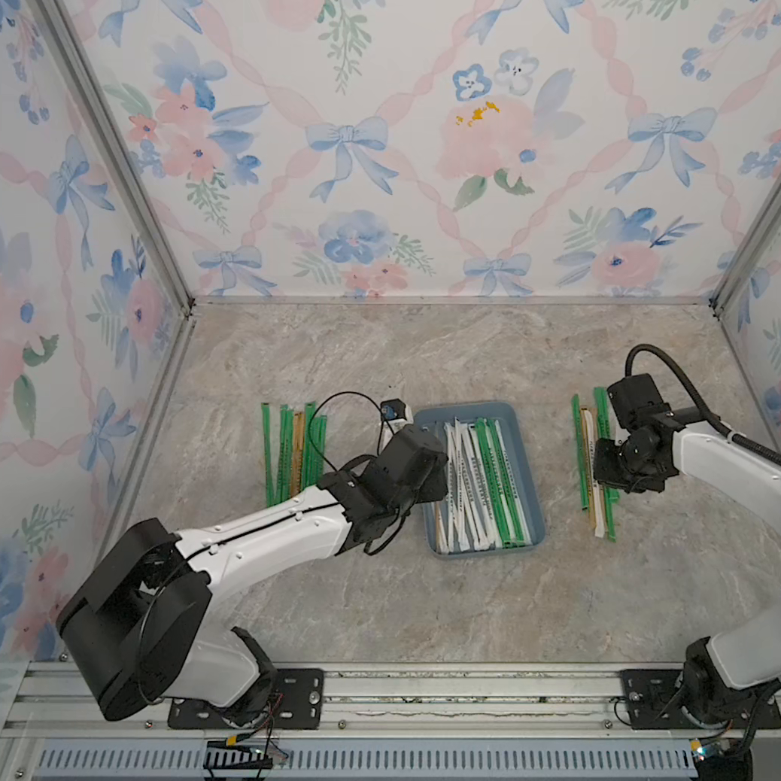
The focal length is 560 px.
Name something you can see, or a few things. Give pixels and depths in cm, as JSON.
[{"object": "green wrapped straw in tray", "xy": [488, 439], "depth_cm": 100.5}]
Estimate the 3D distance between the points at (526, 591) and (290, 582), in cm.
35.9
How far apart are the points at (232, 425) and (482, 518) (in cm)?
48.5
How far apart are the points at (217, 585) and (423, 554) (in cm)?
48.1
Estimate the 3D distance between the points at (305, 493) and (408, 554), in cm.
35.6
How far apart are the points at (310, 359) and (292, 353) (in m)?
0.041
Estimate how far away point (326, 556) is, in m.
0.592
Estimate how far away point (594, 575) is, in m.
0.870
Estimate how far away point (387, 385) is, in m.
1.097
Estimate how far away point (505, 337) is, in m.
1.178
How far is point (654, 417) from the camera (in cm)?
68.7
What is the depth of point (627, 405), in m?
0.772
